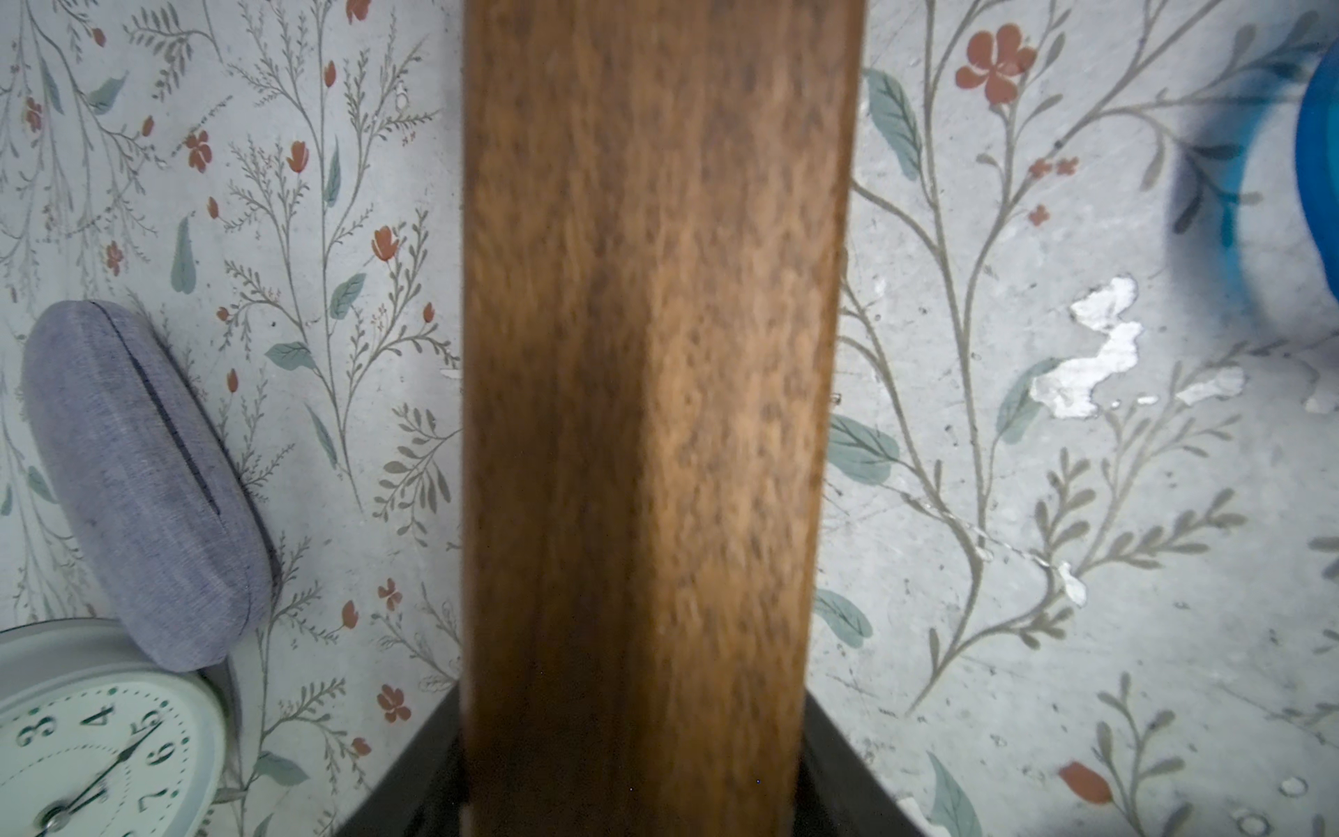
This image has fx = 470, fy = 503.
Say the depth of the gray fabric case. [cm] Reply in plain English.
The picture puts the gray fabric case at a depth of 17.4 cm.
